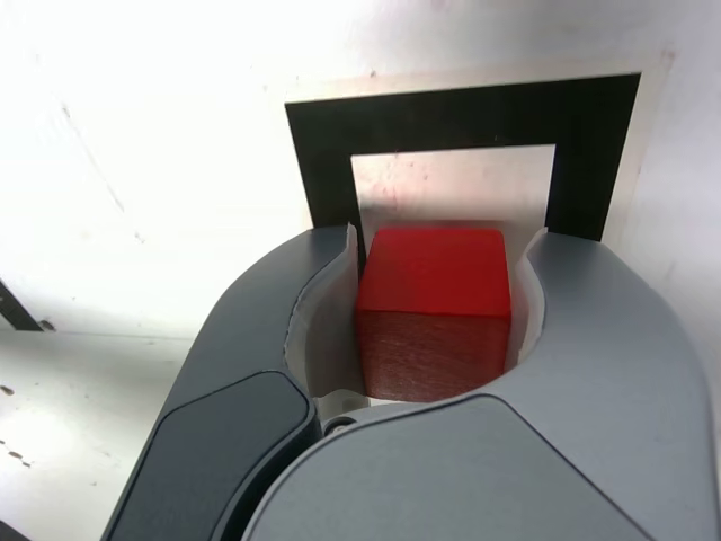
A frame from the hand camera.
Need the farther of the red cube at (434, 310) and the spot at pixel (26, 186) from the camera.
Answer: Probably the spot at pixel (26, 186).
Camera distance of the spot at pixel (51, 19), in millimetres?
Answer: The camera is 131 mm from the spot at pixel (51, 19).
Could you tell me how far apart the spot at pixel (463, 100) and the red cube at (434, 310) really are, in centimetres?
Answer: That's roughly 6.0 cm.
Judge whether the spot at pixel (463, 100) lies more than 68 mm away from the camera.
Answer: yes
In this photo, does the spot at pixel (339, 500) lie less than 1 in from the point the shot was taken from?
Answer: no
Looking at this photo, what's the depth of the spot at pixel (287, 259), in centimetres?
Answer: 10.7 cm from the camera.
